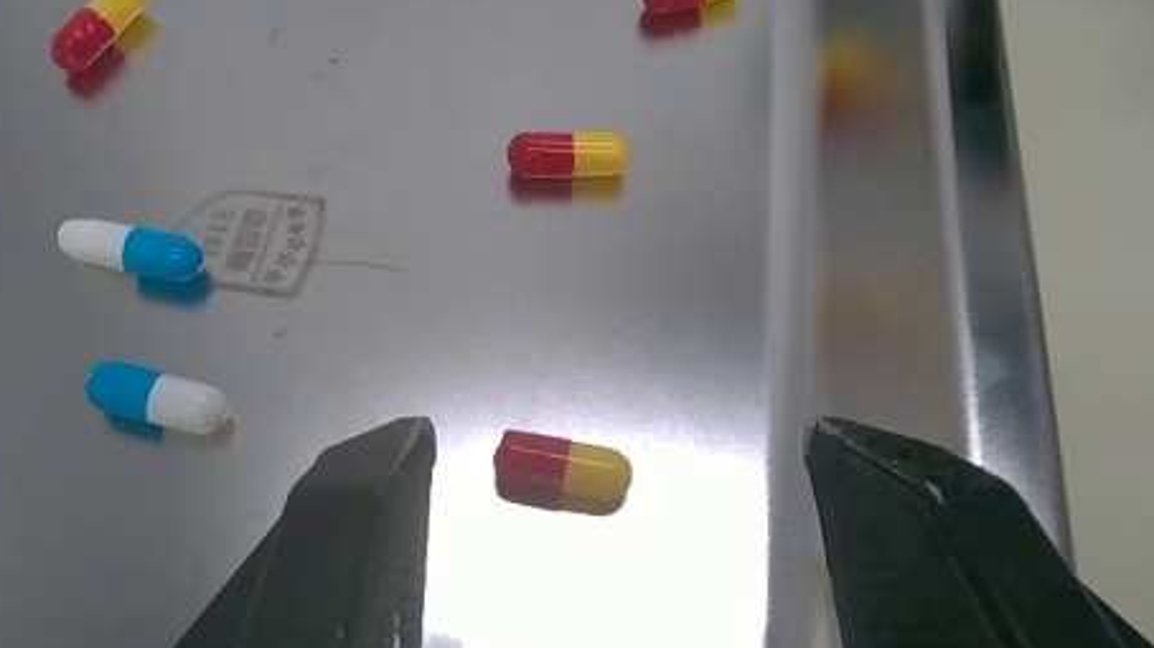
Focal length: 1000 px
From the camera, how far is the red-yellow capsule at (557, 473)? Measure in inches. approx. 5 inches
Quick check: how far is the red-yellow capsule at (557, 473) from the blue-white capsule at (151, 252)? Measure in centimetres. approx. 7 centimetres
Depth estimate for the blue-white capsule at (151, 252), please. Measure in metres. approx. 0.15 metres
